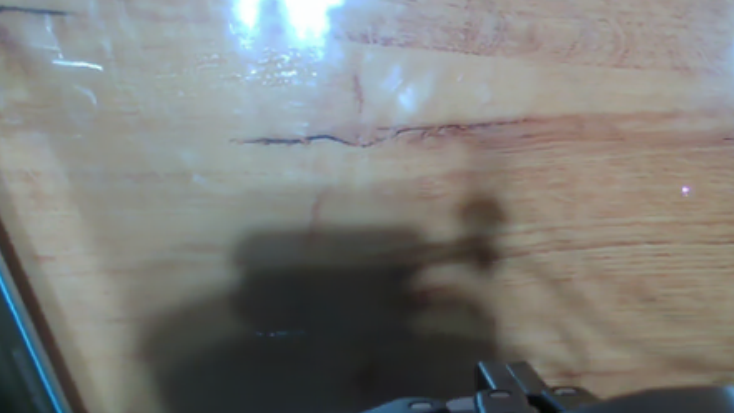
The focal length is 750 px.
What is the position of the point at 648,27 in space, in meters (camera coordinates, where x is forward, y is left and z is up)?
(0.421, -0.158, 0.100)

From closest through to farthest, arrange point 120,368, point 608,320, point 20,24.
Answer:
point 20,24, point 120,368, point 608,320

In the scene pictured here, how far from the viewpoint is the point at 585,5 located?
415mm

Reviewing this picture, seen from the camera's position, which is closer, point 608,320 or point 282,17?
point 282,17

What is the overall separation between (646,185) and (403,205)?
143 millimetres

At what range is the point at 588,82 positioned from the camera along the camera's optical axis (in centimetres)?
42.2

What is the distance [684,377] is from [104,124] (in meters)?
0.37

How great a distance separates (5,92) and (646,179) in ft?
1.15

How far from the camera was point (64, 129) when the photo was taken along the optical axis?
15.54 inches

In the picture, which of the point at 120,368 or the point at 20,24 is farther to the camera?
the point at 120,368

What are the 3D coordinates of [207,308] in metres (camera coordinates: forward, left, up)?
(0.417, 0.088, -0.057)

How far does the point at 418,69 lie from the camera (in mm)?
410

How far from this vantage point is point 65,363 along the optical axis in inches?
16.24

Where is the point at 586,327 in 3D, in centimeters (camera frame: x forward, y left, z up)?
(44.3, -13.0, -7.1)

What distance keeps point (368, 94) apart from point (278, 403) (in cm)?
18.2

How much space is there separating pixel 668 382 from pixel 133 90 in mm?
351

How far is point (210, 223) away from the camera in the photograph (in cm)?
41.0

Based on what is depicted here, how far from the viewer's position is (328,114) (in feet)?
1.34

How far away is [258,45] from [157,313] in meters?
0.16

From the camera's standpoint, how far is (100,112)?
396 mm

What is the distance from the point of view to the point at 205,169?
406mm

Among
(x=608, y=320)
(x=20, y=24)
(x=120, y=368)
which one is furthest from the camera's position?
(x=608, y=320)
